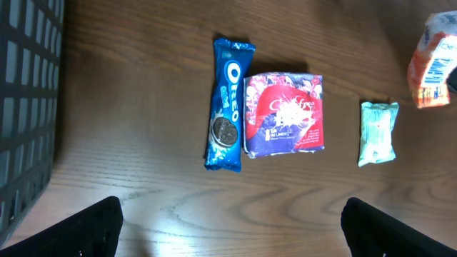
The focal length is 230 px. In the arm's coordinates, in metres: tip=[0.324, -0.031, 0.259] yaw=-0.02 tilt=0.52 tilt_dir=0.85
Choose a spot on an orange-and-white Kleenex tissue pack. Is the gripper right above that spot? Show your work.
Orange-and-white Kleenex tissue pack: at (433, 61)
Where the gripper would land: (167, 139)
Offset right in the image ≈ 0.203 m
Offset up in the image ≈ 0.086 m
Image right, in the arm's axes = (cos(yaw), sin(yaw)) = (cos(-0.02), sin(-0.02)) = (1.000, -0.020)
Image up, in the arm's axes = (-sin(yaw), cos(yaw)) = (0.020, 1.000)
Move = offset right * image right + offset up * image up = 0.203 * (1.000, -0.020) + 0.086 * (0.020, 1.000) = (0.205, 0.082) m
New position = tip + move = (0.324, -0.031) + (0.205, 0.082) = (0.529, 0.051) m
Length of the move = sqrt(0.205^2 + 0.082^2) = 0.221 m
Lined up (within 0.02 m)? 0.221 >= 0.02, so no
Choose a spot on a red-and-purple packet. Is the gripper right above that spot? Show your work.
Red-and-purple packet: at (283, 95)
Where the gripper would land: (167, 139)
Offset right in the image ≈ 0.158 m
Offset up in the image ≈ 0.066 m
Image right, in the arm's axes = (cos(yaw), sin(yaw)) = (cos(-0.02), sin(-0.02)) = (1.000, -0.020)
Image up, in the arm's axes = (-sin(yaw), cos(yaw)) = (0.020, 1.000)
Move = offset right * image right + offset up * image up = 0.158 * (1.000, -0.020) + 0.066 * (0.020, 1.000) = (0.159, 0.063) m
New position = tip + move = (0.324, -0.031) + (0.159, 0.063) = (0.483, 0.032) m
Length of the move = sqrt(0.159^2 + 0.063^2) = 0.171 m
Lined up (within 0.02 m)? 0.171 >= 0.02, so no
